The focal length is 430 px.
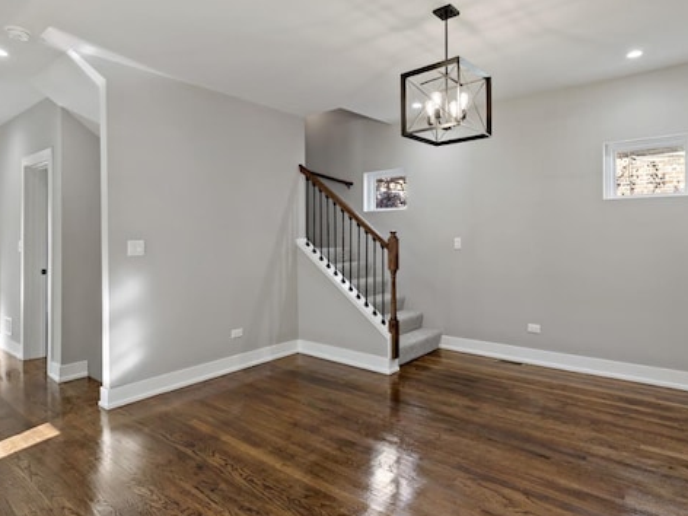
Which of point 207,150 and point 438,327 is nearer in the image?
point 207,150

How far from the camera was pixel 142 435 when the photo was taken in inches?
125

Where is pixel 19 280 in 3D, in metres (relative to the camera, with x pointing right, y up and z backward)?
(-3.57, -0.24, -5.12)

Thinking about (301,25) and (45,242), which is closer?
(301,25)

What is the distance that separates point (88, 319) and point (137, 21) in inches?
115

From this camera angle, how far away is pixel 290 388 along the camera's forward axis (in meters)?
3.97

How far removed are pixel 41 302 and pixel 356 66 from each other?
4.24m

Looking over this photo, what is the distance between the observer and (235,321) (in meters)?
4.60

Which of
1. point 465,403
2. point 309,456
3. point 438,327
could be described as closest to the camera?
point 309,456

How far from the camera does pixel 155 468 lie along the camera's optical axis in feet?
8.85

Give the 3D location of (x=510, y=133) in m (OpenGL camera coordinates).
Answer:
(1.81, 1.35, -4.45)

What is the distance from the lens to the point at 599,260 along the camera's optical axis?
3941mm

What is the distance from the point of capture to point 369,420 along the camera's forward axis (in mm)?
3227

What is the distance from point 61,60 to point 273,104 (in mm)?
1892

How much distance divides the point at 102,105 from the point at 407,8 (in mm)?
2565

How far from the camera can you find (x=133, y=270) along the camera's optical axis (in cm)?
383

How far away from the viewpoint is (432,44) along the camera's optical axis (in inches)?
127

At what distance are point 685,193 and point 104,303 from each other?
16.5 ft

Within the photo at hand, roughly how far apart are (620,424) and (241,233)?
376 cm

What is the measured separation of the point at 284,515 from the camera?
86.3 inches

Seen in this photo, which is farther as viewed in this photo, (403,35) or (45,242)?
(45,242)

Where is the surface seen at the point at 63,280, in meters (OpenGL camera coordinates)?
(-2.66, -0.20, -4.37)

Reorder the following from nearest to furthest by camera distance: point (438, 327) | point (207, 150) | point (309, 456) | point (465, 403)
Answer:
point (309, 456)
point (465, 403)
point (207, 150)
point (438, 327)
